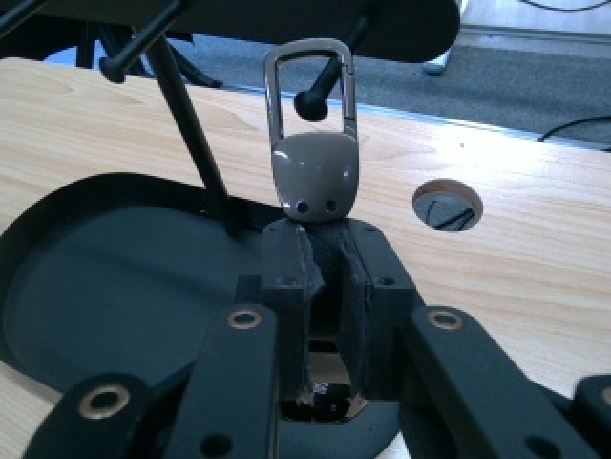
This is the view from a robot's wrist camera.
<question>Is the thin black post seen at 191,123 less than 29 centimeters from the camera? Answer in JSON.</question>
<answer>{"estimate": true}</answer>
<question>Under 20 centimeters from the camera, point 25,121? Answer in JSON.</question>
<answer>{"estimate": false}</answer>
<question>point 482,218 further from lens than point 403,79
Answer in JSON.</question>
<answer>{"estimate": false}</answer>
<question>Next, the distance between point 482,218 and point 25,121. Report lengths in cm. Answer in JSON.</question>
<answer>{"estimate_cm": 44.0}</answer>
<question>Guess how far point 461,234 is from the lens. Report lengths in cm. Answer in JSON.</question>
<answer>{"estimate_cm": 29.4}</answer>
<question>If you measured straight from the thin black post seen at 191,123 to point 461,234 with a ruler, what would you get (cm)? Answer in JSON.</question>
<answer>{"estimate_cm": 19.5}</answer>
